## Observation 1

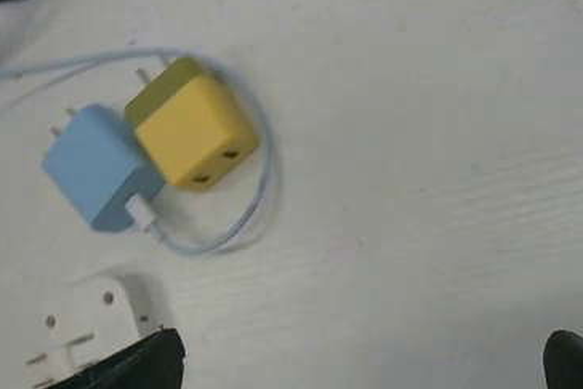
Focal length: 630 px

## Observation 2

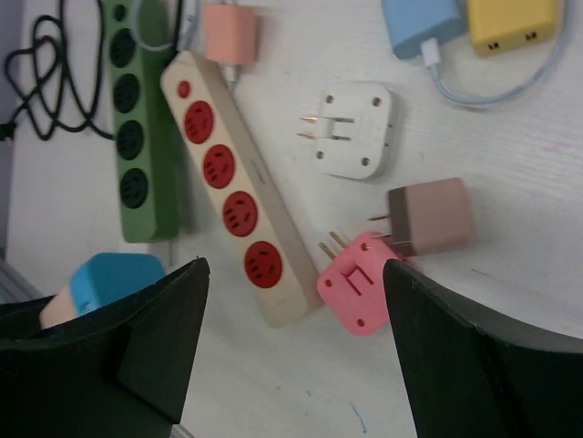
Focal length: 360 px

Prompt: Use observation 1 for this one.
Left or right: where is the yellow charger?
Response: Left

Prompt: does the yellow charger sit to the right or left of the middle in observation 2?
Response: Right

